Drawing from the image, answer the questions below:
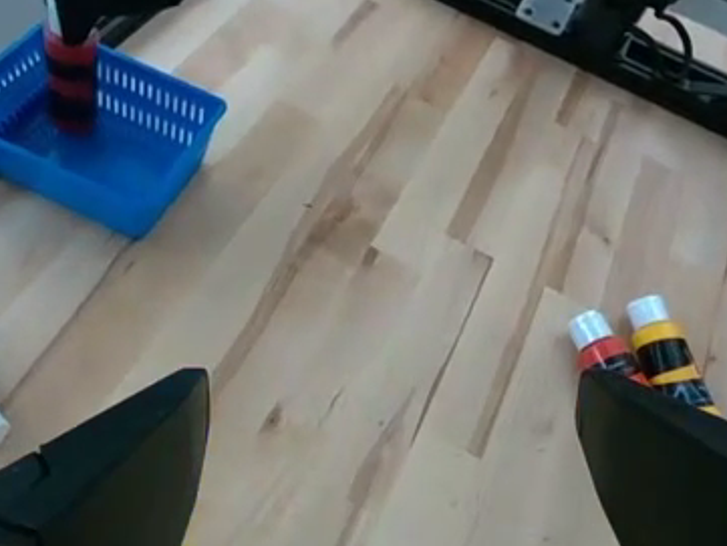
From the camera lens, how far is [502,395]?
44.4 cm

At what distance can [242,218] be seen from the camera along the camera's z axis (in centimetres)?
47.7

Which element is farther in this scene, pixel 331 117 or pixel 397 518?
pixel 331 117

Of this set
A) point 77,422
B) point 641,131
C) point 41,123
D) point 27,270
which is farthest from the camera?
point 641,131

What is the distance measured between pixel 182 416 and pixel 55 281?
0.37 metres

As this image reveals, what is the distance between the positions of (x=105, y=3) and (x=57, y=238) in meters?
0.18

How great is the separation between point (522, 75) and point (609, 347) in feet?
1.01

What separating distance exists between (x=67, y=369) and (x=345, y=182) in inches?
9.70

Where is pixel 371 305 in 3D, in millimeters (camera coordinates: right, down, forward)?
(5, 23, 461)

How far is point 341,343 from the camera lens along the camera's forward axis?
439 mm

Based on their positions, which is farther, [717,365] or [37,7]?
[37,7]

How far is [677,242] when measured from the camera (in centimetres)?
55.9

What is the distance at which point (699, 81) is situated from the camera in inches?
26.26

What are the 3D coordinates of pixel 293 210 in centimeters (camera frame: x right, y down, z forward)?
(-5.3, -4.7, 49.0)

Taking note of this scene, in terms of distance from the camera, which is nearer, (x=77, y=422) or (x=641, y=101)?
(x=77, y=422)

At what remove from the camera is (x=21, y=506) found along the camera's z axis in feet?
0.20

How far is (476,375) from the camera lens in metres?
0.45

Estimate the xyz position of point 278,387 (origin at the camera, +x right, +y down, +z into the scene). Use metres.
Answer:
(-0.054, 0.073, 0.413)

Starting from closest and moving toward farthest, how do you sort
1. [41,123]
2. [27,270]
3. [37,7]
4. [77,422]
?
[77,422]
[27,270]
[41,123]
[37,7]

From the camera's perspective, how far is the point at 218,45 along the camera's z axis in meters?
0.57

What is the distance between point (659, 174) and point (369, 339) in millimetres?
337

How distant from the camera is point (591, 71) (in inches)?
26.14

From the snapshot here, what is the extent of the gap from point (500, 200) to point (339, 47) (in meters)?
0.21
